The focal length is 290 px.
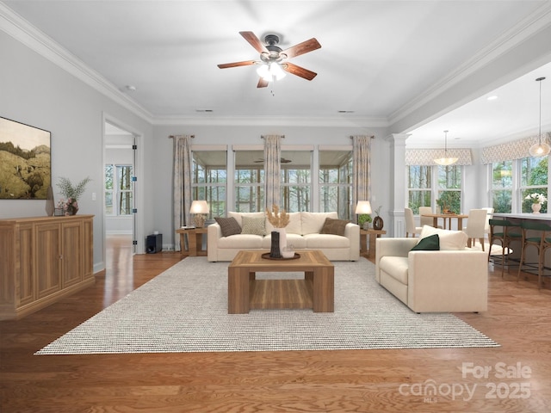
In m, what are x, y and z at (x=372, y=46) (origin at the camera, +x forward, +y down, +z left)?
(3.52, -1.91, -1.16)

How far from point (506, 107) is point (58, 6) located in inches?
278

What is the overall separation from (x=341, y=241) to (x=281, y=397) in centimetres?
377

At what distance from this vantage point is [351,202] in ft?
22.0

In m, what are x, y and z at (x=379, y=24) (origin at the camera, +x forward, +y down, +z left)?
(3.07, -1.90, -1.08)

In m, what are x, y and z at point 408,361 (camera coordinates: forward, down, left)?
(2.01, 1.06, -0.91)

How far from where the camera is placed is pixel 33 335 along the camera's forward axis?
240 cm

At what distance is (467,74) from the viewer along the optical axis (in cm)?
398

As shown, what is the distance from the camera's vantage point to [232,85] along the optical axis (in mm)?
4695

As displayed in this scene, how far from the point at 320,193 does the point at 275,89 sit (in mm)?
2747

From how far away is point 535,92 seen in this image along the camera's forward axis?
189 inches

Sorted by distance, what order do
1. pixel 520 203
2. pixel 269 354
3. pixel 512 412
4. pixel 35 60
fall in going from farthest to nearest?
1. pixel 520 203
2. pixel 35 60
3. pixel 269 354
4. pixel 512 412

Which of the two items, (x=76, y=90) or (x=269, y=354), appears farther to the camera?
(x=76, y=90)

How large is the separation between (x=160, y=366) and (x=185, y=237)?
14.6 feet

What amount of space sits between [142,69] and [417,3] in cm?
350

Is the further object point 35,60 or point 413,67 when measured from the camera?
point 413,67

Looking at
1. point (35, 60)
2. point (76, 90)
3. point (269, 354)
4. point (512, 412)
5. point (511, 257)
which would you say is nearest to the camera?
point (512, 412)

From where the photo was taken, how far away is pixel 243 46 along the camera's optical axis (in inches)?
140

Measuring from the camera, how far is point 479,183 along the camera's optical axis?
28.7 feet

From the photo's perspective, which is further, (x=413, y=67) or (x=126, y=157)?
(x=126, y=157)

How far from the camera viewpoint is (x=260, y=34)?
3295 millimetres

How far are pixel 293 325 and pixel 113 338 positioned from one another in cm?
145

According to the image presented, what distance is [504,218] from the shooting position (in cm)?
492
